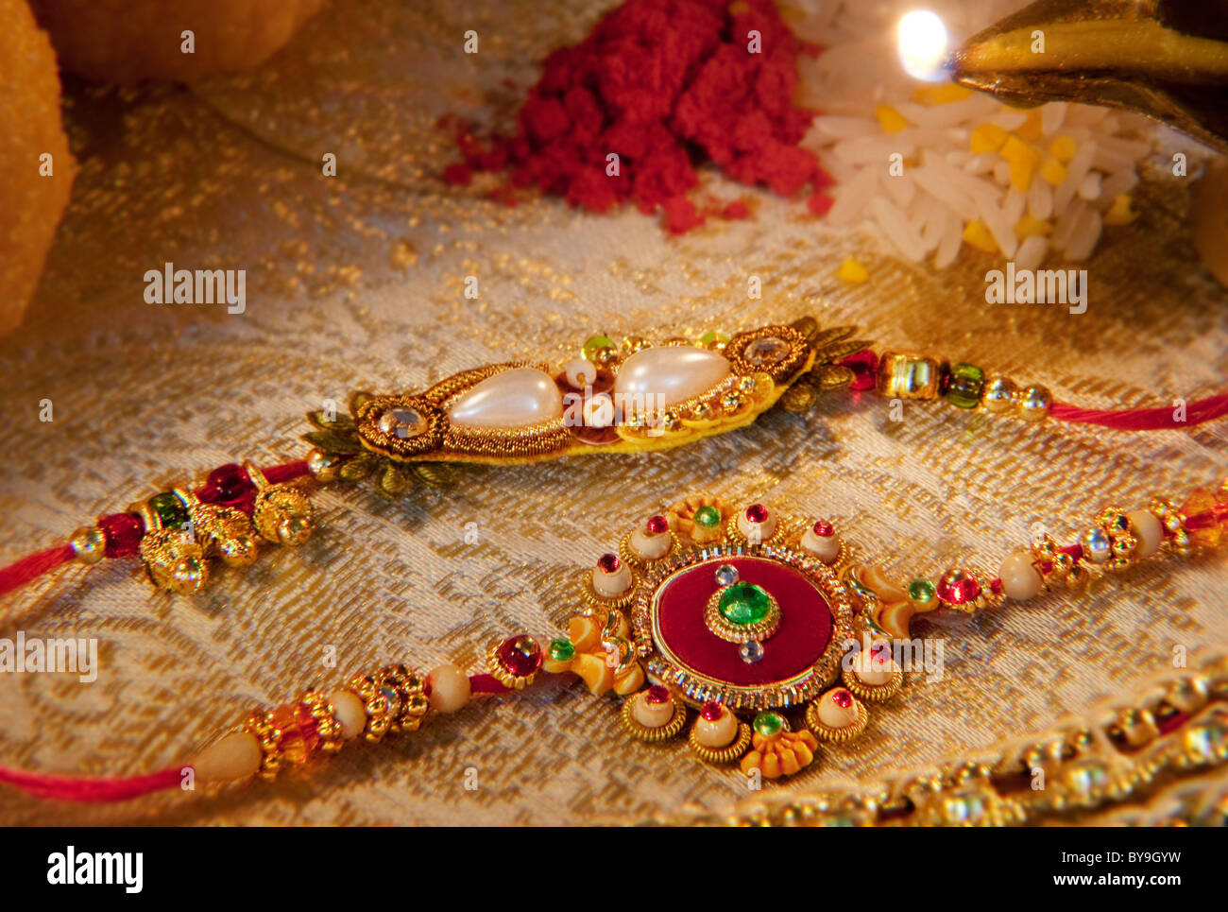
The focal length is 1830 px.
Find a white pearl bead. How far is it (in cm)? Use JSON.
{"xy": [508, 401], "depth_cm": 19.8}
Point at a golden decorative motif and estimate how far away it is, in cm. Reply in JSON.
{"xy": [601, 654], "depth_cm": 18.1}
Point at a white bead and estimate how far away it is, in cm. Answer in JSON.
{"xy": [668, 376], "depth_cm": 20.0}
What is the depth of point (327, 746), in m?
0.176
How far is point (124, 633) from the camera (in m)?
0.189
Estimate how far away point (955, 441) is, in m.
0.206
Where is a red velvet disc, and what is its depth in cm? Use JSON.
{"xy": [723, 653], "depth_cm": 18.0}
